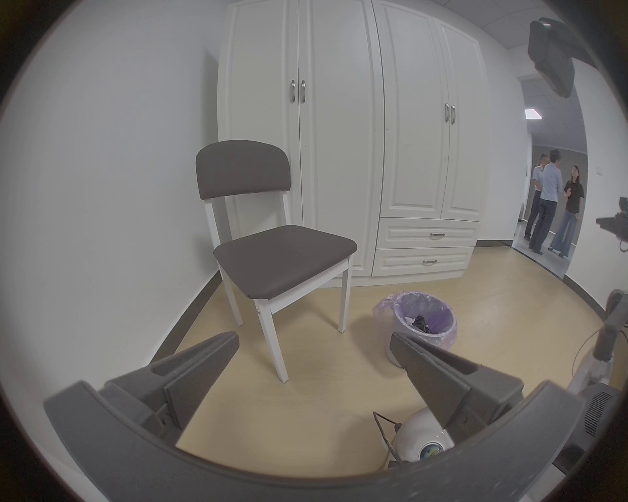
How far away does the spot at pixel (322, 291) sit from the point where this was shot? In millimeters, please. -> 1011 mm
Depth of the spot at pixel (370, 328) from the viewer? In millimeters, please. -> 738 mm
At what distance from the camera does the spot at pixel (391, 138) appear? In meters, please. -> 0.673 m
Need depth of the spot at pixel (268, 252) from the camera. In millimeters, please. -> 494 mm
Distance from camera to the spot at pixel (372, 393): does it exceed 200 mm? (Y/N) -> Y
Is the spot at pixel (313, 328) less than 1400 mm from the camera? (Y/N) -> Y
